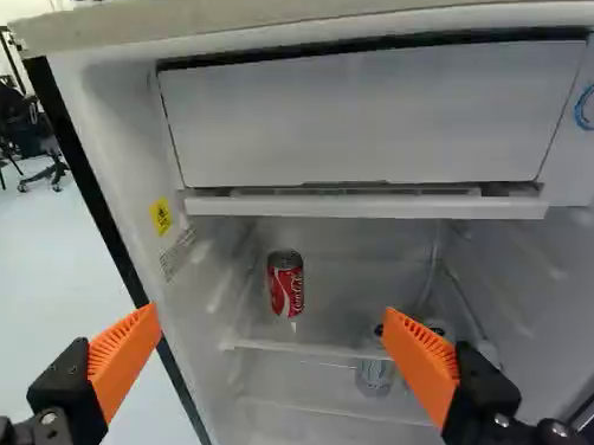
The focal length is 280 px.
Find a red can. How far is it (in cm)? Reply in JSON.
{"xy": [286, 283], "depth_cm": 44.6}
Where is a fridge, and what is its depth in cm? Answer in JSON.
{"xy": [369, 110], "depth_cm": 23.1}
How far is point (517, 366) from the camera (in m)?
0.337
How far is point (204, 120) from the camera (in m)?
0.255
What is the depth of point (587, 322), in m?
0.246
